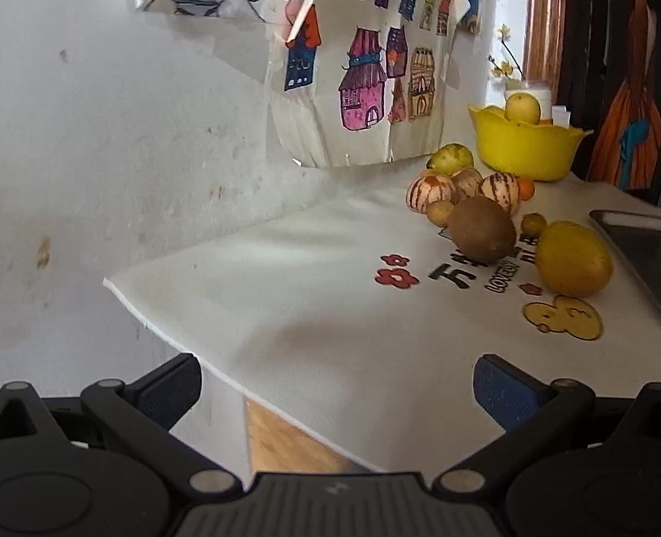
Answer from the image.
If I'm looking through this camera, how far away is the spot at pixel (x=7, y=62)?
About 16.7 cm.
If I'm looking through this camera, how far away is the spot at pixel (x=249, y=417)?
About 44.6 cm.
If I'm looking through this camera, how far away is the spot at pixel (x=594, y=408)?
About 7.9 cm.
